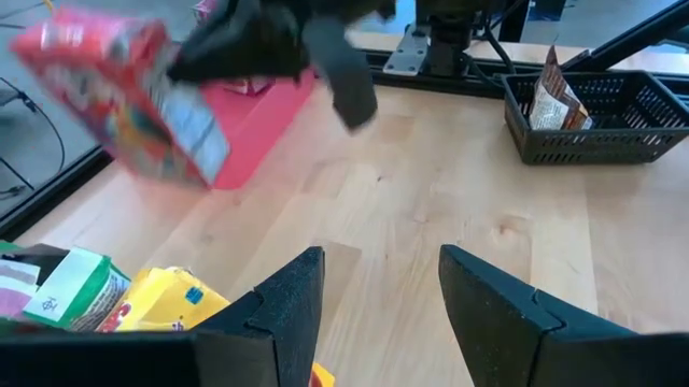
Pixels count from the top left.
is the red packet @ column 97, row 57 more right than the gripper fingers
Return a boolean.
False
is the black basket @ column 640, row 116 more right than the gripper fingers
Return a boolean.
True
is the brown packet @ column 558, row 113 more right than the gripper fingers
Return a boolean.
True
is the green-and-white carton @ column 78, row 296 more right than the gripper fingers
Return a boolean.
False
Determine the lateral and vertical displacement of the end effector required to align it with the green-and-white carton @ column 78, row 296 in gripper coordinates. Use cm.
Left by 13.5 cm, down by 4.3 cm
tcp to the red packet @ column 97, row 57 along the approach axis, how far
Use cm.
~10.1 cm
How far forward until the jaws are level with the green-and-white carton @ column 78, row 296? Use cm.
~3.8 cm
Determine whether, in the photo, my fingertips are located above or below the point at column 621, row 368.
Above
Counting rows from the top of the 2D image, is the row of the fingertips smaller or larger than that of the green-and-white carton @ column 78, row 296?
Smaller
